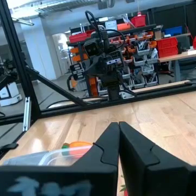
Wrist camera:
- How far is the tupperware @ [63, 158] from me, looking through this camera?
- Its depth is about 40 cm.
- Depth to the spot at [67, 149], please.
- The depth is 40 cm.
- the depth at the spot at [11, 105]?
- 386 cm.
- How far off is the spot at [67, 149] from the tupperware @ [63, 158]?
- 2 cm
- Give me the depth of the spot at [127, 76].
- 222 cm, roughly.
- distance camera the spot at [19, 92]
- Its depth is about 385 cm.
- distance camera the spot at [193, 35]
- Looks like 362 cm.
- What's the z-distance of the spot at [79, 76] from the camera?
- The spot at [79, 76] sits about 62 cm away.
